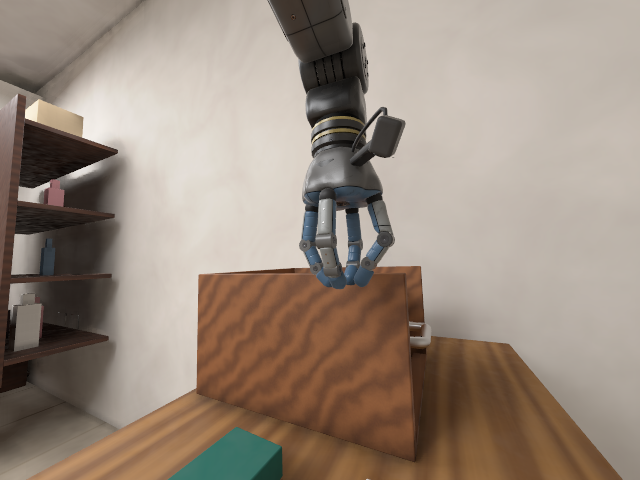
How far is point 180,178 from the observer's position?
4.663 feet

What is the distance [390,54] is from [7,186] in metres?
1.959

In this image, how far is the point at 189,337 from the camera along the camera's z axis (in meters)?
1.293

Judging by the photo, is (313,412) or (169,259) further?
(169,259)

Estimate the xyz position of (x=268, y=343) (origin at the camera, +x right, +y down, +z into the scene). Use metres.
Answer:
(-0.082, 0.165, 0.382)

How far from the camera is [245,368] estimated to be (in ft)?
1.309

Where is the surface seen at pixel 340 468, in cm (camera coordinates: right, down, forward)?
(2.4, 26.3, 27.7)

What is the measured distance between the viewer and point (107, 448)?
1.041 ft

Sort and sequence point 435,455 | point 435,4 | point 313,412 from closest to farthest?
1. point 435,455
2. point 313,412
3. point 435,4

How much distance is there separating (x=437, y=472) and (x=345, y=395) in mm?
122

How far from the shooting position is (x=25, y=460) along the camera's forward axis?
1290mm

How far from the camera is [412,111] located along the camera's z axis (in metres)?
0.864

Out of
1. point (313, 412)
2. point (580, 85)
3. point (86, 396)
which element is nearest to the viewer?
point (313, 412)

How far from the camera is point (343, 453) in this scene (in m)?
0.298

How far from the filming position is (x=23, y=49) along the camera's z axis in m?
2.117

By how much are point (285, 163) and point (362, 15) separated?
66.4cm

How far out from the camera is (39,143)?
150.0 centimetres

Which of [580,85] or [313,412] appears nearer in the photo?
[313,412]

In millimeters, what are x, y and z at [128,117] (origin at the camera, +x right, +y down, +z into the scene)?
(-1379, -882, 1732)

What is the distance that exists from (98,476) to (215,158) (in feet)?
4.221

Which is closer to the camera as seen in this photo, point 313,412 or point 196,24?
point 313,412

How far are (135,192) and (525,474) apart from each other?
2.085 metres

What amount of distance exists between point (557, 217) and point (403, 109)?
0.585m
